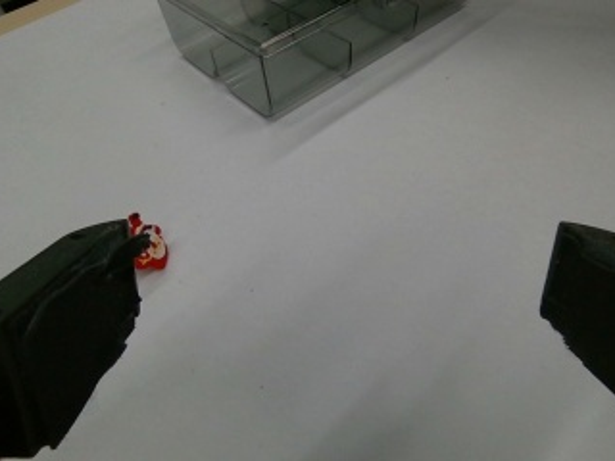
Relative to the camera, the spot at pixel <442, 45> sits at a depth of 0.279 m.
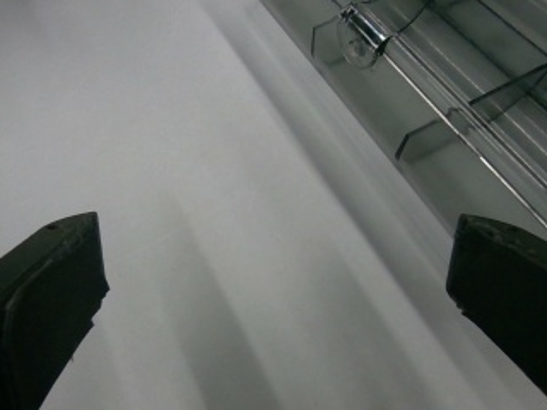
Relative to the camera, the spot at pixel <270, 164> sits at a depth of 0.153 m.
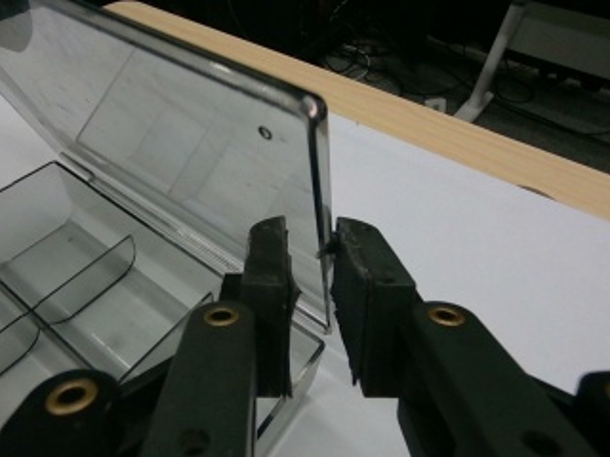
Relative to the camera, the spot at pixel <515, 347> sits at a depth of 0.224 m.
